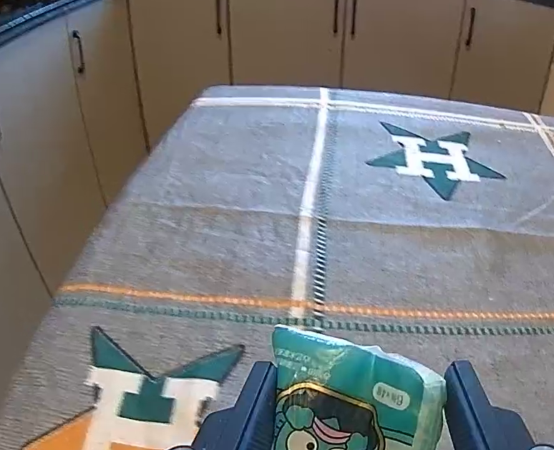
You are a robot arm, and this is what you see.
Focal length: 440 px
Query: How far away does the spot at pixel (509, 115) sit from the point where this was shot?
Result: 39.3 cm.
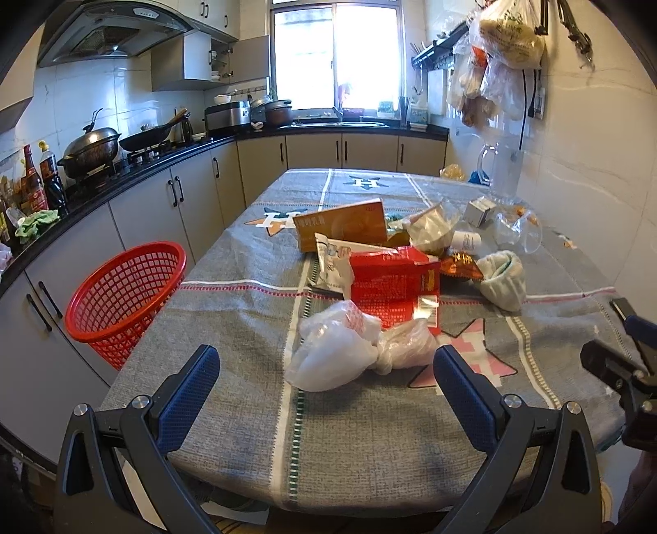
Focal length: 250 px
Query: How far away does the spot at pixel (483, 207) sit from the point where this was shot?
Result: 37.7 cm.
